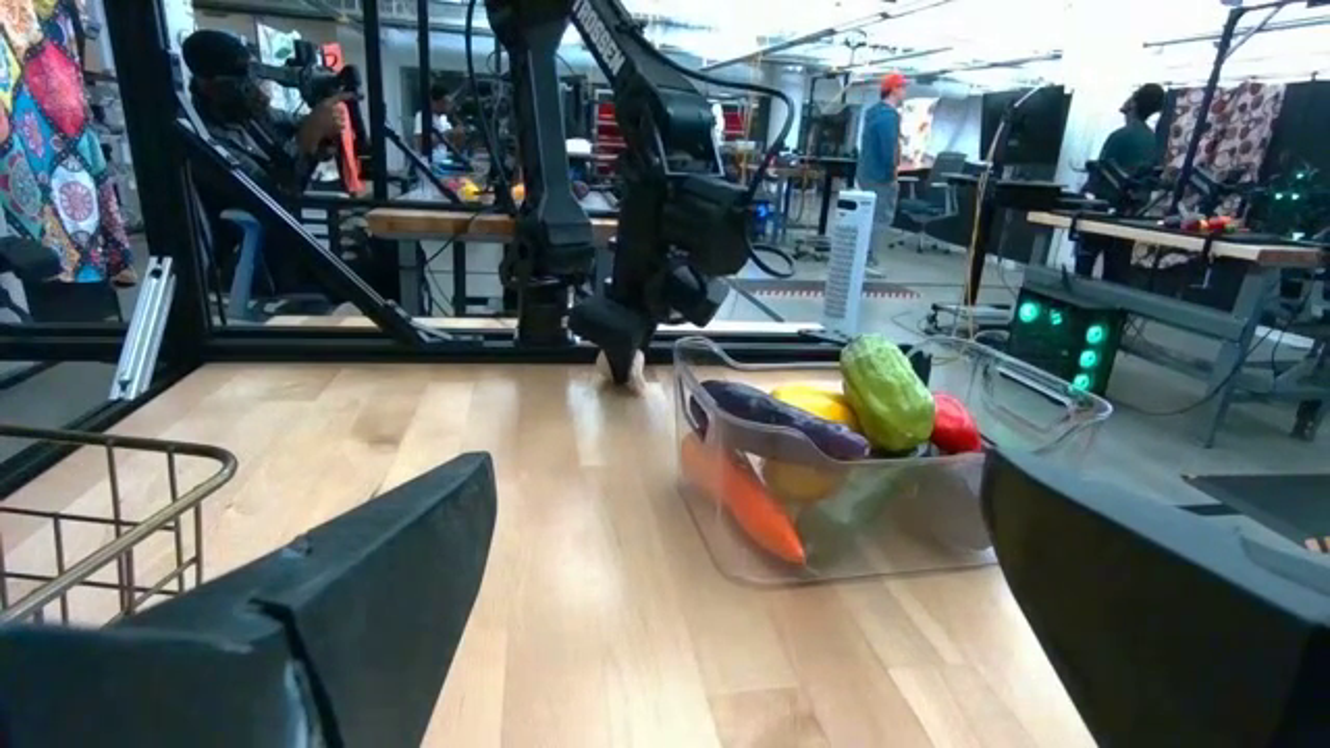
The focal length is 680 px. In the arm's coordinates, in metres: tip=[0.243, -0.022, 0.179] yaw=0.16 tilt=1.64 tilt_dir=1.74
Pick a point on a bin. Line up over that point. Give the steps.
Bin: at (811, 518)
Going straight down, the gripper lands: below the picture
Gap right in the picture ≈ 0.086 m
Gap up in the picture ≈ 0.255 m
Picture right, in the arm's axes = (cos(yaw), sin(yaw)) = (cos(0.16), sin(0.16)) = (0.987, 0.159)
Picture up, in the arm's axes = (-sin(yaw), cos(yaw)) = (-0.159, 0.987)
Move = gap right × picture right + gap up × picture up = 0.086 × (0.987, 0.159) + 0.255 × (-0.159, 0.987) = (0.044, 0.265) m
Target = tip + move = (0.243, -0.022) + (0.044, 0.265) = (0.287, 0.243) m
Length of the move = √(0.044² + 0.265²) = 0.269 m
Lined up before moving (within 0.02 m)? 0.269 ≥ 0.02, so no
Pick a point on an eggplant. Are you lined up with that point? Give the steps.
Eggplant: at (842, 445)
Going straight down, the gripper lands: below the picture
Gap right in the picture ≈ 0.094 m
Gap up in the picture ≈ 0.244 m
Picture right, in the arm's axes = (cos(yaw), sin(yaw)) = (cos(0.16), sin(0.16)) = (0.987, 0.159)
Picture up, in the arm's axes = (-sin(yaw), cos(yaw)) = (-0.159, 0.987)
Move = gap right × picture right + gap up × picture up = 0.094 × (0.987, 0.159) + 0.244 × (-0.159, 0.987) = (0.054, 0.256) m
Target = tip + move = (0.243, -0.022) + (0.054, 0.256) = (0.297, 0.234) m
Length of the move = √(0.054² + 0.256²) = 0.262 m
Lined up (within 0.02 m)? 0.262 ≥ 0.02, so no
